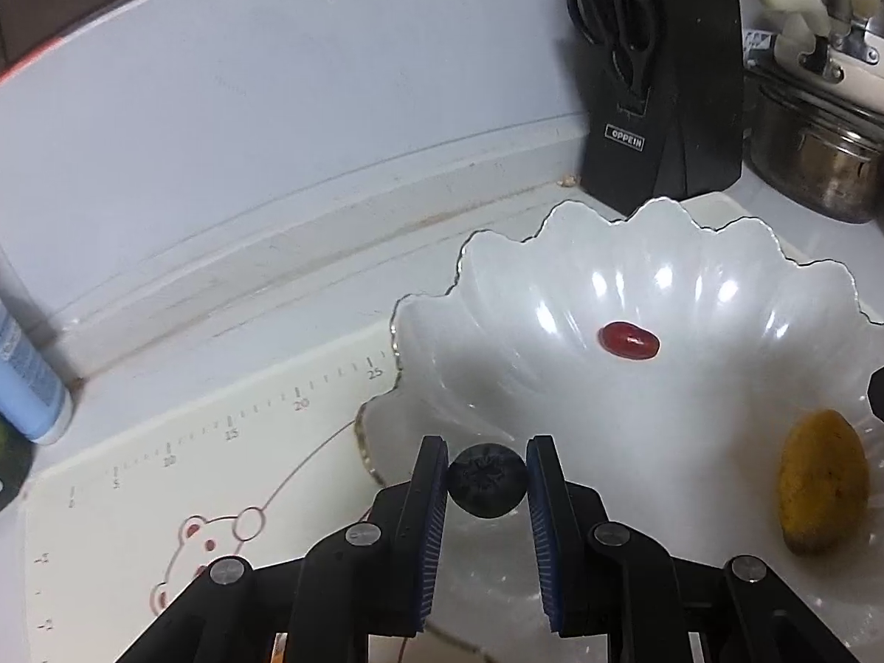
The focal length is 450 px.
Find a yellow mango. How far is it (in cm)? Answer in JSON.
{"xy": [823, 483], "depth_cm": 15.4}
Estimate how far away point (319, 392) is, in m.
0.260
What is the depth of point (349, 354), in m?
0.280
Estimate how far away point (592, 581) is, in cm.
6.7
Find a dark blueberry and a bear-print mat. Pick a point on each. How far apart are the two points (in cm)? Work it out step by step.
Dark blueberry: at (487, 481), depth ≈ 11.3 cm
Bear-print mat: at (211, 445), depth ≈ 23.3 cm
Offset in the image plane ≈ 16.9 cm
Depth offset = 23.3 − 11.3 = 12.0 cm
Distance = √(offset in the image plane² + depth offset²) = √(16.9² + 12.0²) = 20.7 cm
